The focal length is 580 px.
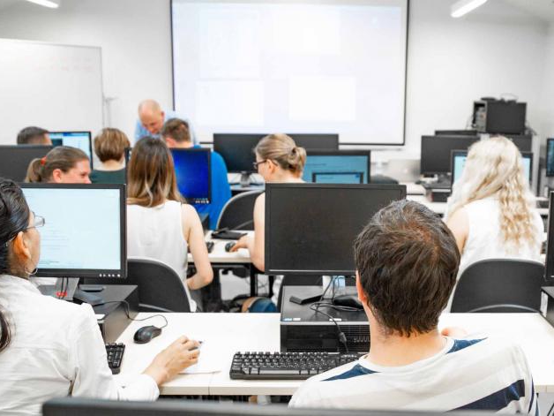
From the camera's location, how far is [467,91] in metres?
7.15

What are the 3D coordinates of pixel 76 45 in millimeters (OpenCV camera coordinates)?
(-2118, -1738, 6537)

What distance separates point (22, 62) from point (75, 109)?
665mm

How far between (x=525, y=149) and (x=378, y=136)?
2.08m

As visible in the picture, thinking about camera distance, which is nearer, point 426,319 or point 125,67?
point 426,319

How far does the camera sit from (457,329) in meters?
1.59

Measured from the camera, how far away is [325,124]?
725cm

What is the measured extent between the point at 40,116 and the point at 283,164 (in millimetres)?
4331

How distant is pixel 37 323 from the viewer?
1.28 metres

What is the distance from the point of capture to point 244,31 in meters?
7.02

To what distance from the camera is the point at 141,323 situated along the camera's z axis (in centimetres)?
206

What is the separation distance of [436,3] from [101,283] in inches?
231

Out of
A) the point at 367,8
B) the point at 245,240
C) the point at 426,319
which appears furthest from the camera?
the point at 367,8

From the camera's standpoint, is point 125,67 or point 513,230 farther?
point 125,67

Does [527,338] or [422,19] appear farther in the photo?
[422,19]

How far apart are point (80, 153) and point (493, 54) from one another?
577 cm

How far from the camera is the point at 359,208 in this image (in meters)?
2.01

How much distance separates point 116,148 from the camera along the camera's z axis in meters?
3.76

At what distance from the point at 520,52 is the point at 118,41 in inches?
195

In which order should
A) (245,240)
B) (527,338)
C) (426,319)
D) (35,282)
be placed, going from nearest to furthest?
1. (426,319)
2. (527,338)
3. (35,282)
4. (245,240)

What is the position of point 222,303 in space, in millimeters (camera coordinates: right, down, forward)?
(-304, 549, 3404)

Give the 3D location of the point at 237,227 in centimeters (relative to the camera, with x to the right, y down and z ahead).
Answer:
(-23, 12, 363)

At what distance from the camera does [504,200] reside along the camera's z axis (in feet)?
7.44
